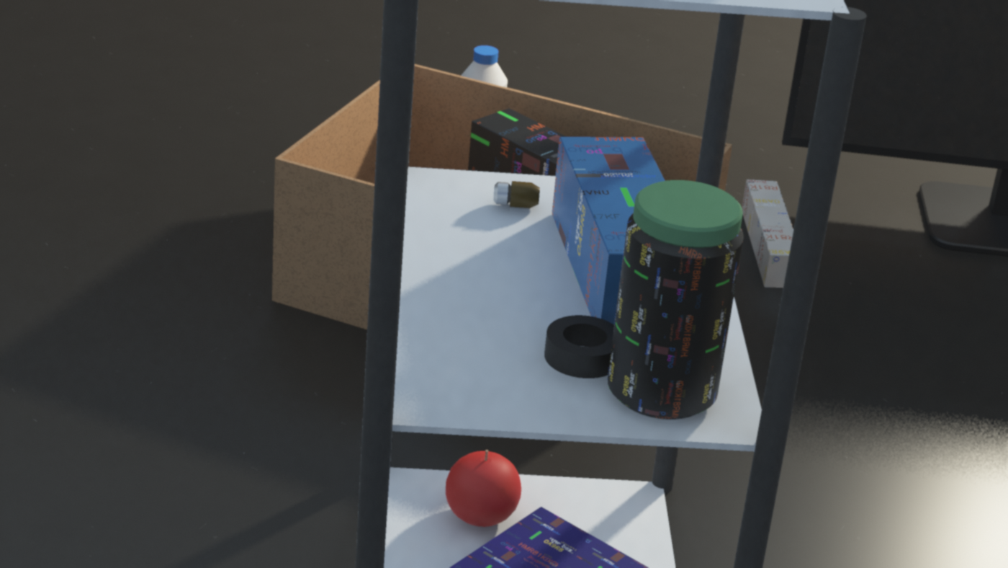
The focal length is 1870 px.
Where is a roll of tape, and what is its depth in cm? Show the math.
Position in the image: (571, 342)
Edge pixels: (546, 342), (611, 350)
Span in pixels = √((611 - 546)² + (350 - 342)²) = 65 px
Physical span ≈ 4.7 cm
Distance = focal length · physical span / span in pixels = 1870 · 4.7 / 65 = 135.2 cm
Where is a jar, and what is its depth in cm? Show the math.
Position in the image: (675, 298)
Edge pixels: (658, 418), (692, 180)
Span in pixels = √((692 - 658)² + (418 - 180)²) = 240 px
Physical span ≈ 16.4 cm
Distance = focal length · physical span / span in pixels = 1870 · 16.4 / 240 = 127.8 cm
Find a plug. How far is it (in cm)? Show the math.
Position in the image: (517, 194)
Edge pixels: (494, 192), (538, 196)
Span in pixels = √((538 - 494)² + (196 - 192)²) = 44 px
Physical span ≈ 3.7 cm
Distance = focal length · physical span / span in pixels = 1870 · 3.7 / 44 = 157.2 cm
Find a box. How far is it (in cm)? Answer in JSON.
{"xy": [768, 229], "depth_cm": 214.9}
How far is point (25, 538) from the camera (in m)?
1.63
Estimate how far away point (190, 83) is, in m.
2.47
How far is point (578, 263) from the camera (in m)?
1.44
